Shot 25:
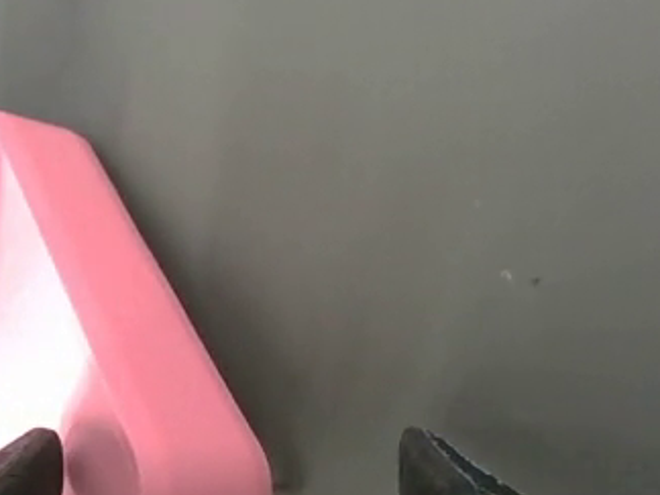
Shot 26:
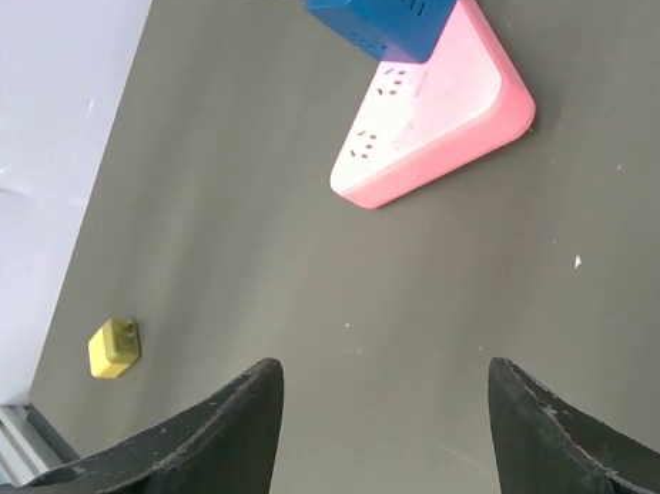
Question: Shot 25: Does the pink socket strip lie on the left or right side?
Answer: left

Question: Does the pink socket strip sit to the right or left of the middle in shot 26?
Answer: right

